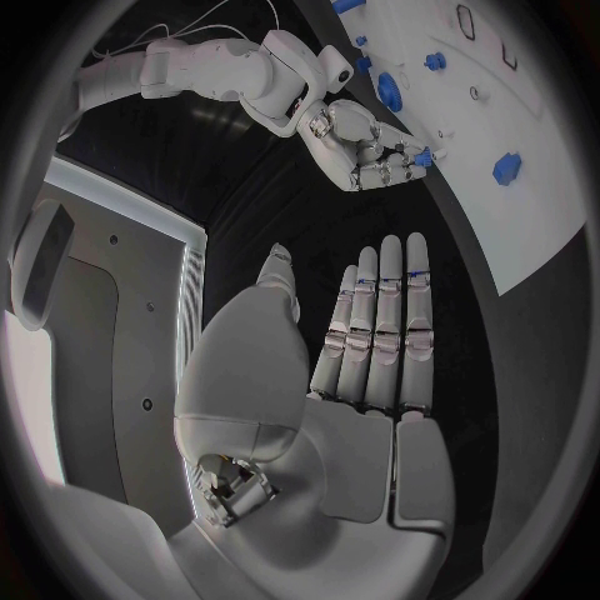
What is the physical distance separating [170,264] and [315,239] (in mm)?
1309

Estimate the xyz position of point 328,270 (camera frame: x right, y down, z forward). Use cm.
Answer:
(9.7, -9.2, 64.9)

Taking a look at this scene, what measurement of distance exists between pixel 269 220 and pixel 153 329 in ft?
3.682

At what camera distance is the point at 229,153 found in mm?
1011

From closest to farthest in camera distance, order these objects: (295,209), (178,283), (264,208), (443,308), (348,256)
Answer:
(443,308) < (348,256) < (295,209) < (264,208) < (178,283)

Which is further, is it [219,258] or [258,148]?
[219,258]

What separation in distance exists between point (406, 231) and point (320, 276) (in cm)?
34.7

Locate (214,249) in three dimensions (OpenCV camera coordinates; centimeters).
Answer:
(-77.8, -35.8, 135.1)

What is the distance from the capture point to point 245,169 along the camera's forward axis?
1147mm

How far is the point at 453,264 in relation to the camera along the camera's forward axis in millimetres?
388

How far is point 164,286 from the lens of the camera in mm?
1135

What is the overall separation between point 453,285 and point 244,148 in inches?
53.80

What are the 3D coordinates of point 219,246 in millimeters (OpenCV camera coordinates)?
(-694, -355, 1288)

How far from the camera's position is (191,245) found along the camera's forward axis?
54.40 inches

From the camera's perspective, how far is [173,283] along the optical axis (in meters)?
1.199

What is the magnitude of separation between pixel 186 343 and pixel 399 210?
1.539m

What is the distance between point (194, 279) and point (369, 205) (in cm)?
144.7

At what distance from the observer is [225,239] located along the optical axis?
1.235 meters

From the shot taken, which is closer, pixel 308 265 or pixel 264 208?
pixel 308 265

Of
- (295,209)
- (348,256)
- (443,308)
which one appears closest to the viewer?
(443,308)

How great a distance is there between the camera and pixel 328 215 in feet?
2.245

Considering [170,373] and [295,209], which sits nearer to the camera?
[295,209]

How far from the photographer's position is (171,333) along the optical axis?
111.5 cm
